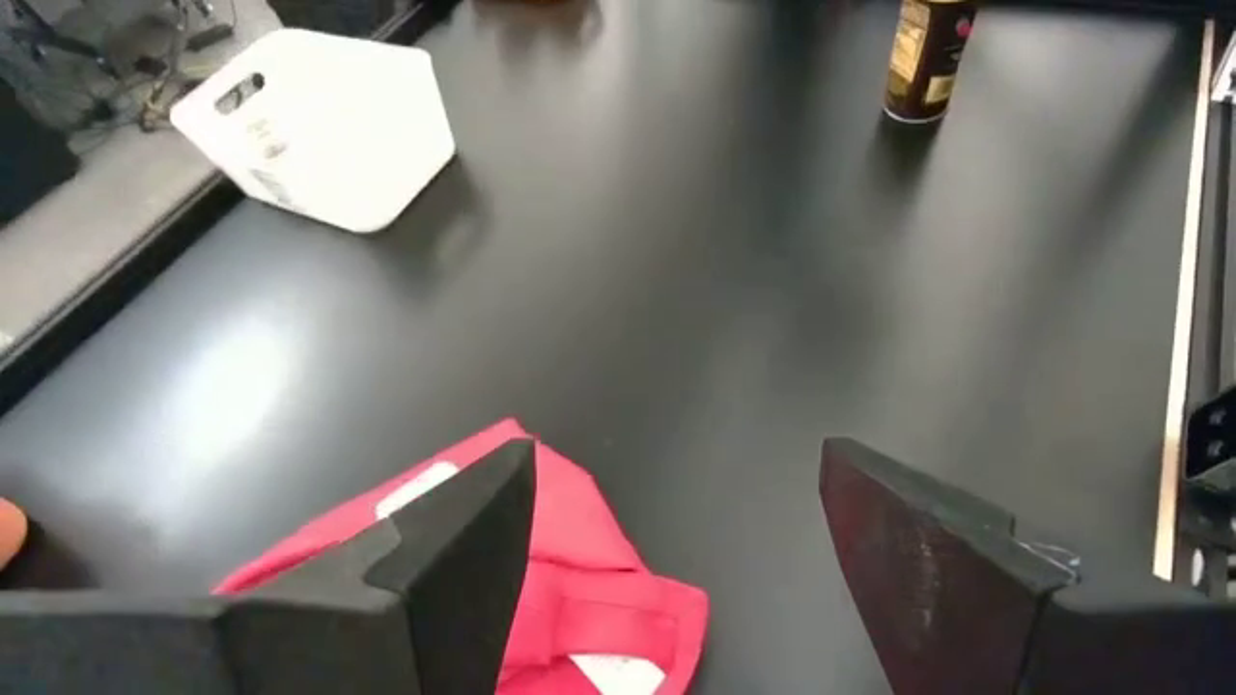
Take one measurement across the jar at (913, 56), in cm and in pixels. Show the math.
True size: about 4.7 cm
Opposite edges: (890, 51), (956, 66)
Size in pixels = sqrt((956 - 890)^2 + (66 - 51)^2) = 68 px
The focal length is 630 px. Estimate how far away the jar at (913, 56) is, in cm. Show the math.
Distance from the camera = focal length * true size / size in pixels = 630 * 4.7 / 68 = 43.5 cm
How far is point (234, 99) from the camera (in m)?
0.55
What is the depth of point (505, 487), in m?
0.09
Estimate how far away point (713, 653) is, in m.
0.30
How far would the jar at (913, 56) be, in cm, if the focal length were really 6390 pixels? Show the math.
Distance from the camera = focal length * true size / size in pixels = 6390 * 4.7 / 68 = 441.7 cm
